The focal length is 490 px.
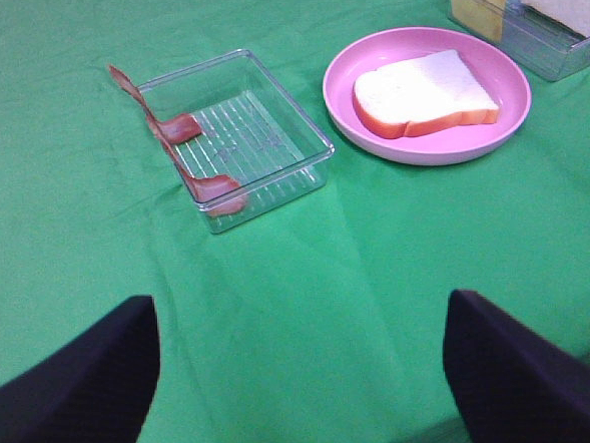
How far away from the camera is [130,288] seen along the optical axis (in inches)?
16.51

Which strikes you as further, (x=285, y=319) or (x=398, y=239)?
(x=398, y=239)

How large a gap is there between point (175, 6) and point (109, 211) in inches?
14.85

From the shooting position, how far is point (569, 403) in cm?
7.3

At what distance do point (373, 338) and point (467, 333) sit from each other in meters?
0.280

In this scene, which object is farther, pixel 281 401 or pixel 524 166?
pixel 524 166

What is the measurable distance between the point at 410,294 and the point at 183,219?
0.214 meters

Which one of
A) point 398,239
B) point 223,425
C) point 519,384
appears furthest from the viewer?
point 398,239

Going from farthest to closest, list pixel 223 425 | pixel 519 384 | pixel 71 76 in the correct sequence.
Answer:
pixel 71 76, pixel 223 425, pixel 519 384

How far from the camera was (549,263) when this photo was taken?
410 mm

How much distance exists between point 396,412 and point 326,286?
4.26 inches

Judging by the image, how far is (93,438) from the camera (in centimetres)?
8.8

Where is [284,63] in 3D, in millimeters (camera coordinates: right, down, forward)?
(-12, -195, 602)

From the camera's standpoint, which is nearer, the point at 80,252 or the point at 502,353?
the point at 502,353

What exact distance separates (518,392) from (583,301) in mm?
356

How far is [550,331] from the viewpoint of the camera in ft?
1.234

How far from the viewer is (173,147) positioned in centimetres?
52.2

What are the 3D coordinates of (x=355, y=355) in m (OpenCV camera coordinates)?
(0.045, 0.099, 0.372)

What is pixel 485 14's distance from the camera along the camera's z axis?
58.4 cm

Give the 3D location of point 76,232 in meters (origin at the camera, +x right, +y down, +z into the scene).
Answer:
(-0.200, 0.009, 0.460)

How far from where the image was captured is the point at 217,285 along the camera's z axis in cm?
41.6

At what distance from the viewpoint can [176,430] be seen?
13.73 inches

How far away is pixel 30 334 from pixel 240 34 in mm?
440
